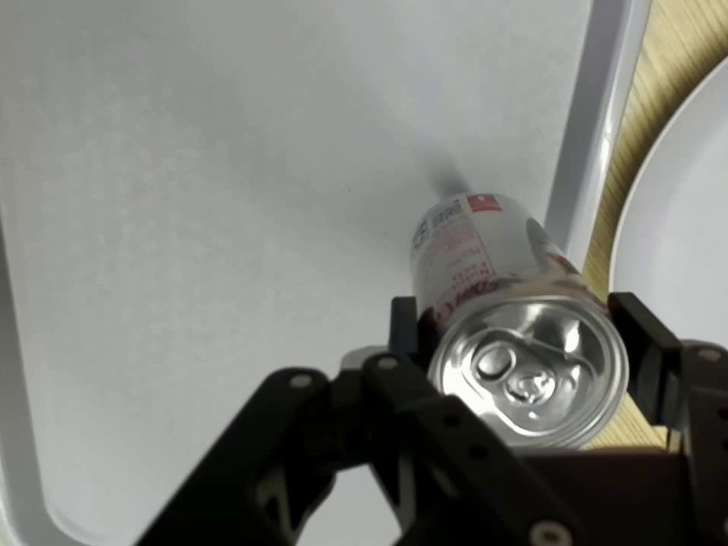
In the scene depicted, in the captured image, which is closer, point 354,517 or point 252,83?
point 252,83

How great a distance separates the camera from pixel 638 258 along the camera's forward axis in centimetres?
27.8

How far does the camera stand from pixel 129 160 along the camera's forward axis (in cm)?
27.1

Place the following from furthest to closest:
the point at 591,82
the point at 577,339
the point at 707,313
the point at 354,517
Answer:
the point at 354,517 > the point at 707,313 > the point at 591,82 > the point at 577,339

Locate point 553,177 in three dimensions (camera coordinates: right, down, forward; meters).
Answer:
(0.094, -0.048, 0.267)

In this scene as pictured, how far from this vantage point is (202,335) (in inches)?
12.05

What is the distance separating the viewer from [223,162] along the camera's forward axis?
0.885 feet

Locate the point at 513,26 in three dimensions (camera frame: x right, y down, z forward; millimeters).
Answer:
(67, -110, 242)

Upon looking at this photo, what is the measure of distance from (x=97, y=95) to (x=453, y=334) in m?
0.208

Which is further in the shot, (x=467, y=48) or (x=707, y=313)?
(x=707, y=313)

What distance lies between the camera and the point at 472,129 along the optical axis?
26.0 cm

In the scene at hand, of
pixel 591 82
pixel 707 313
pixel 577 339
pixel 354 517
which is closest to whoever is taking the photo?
pixel 577 339

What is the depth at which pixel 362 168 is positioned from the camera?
268 millimetres

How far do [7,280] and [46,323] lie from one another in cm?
2.8

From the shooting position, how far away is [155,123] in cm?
26.4

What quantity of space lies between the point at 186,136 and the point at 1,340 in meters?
0.147

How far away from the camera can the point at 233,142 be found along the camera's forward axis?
266 mm

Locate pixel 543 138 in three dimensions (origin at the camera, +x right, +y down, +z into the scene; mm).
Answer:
(87, -65, 260)

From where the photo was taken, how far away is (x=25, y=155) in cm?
27.1

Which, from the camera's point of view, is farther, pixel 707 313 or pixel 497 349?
pixel 707 313

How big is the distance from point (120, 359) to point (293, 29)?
19.6 centimetres

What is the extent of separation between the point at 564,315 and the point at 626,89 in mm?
147

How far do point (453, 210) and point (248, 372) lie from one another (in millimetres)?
168
